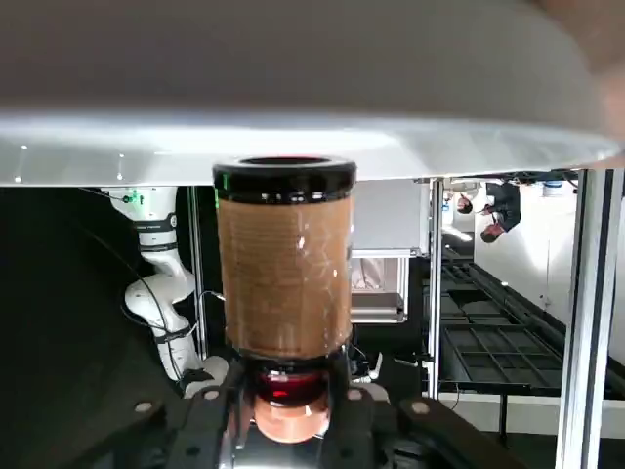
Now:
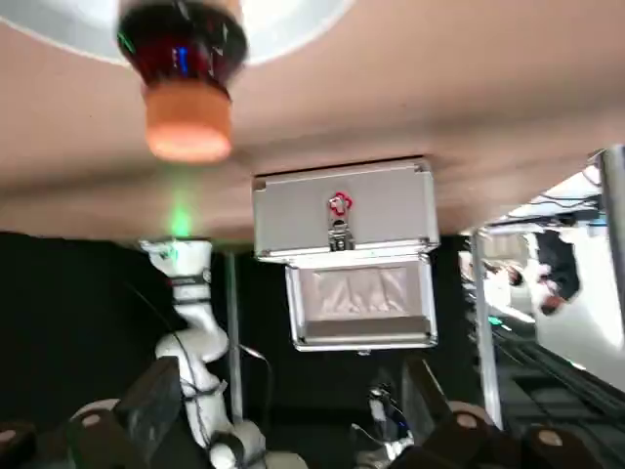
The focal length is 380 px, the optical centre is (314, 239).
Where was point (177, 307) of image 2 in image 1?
[144, 253]
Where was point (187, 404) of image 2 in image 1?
[159, 344]
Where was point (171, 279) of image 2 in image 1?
[136, 224]
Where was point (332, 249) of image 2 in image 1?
hidden
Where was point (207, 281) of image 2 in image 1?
[173, 226]
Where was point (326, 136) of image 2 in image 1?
hidden
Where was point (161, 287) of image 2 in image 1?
[124, 231]
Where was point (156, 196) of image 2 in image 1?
hidden
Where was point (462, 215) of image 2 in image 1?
hidden
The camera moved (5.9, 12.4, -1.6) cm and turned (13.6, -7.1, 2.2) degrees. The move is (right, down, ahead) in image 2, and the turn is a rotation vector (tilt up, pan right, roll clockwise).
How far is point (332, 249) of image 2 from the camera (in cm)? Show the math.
Same point in image 1: hidden, so can't triangulate
Estimated depth ~ 50.3 cm
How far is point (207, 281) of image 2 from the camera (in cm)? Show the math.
Same point in image 1: (173, 226)
Lens distortion: small
Without the rotation = (173, 226) rotated by (-13.6, 7.1, -2.2) degrees = (224, 321)
Parallax in y = 321 - 281 = 40 px
Pixels from centre = 321 - 239 = 82 px
Depth = (focal length * move down - pixels from centre * move ahead) / parallax = (380 * 12.4 - 82 * (-1.6)) / 40 = (4712 - (-131.2)) / 40 = 4843.2 / 40 = 121.1 cm
